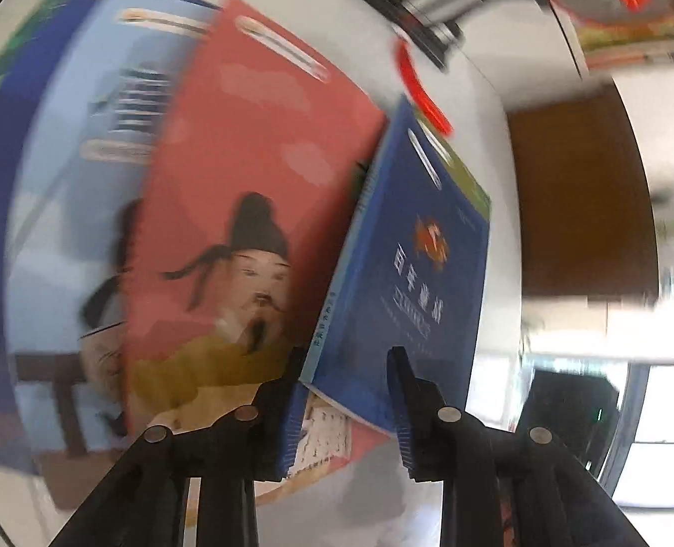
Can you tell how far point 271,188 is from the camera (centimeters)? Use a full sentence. Measured from the camera, point 271,188 is 11.8 centimeters away.
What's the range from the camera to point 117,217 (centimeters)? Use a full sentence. Measured from the camera, point 117,217 is 7.9 centimeters away.
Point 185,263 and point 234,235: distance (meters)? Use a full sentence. The vector from point 185,263 to point 234,235 has a length of 0.021 meters.
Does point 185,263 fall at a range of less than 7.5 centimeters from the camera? no
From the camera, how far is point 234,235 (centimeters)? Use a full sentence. The camera sees point 234,235 at a depth of 10.7 centimeters.
